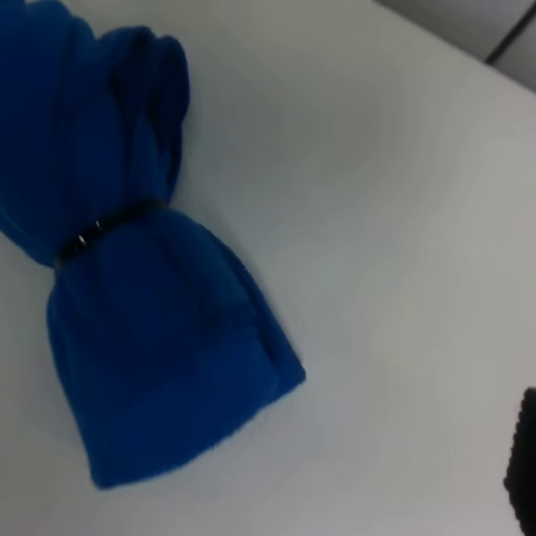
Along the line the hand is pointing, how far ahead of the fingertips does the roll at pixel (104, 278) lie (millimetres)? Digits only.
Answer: 85
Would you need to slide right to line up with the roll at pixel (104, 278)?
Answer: No.
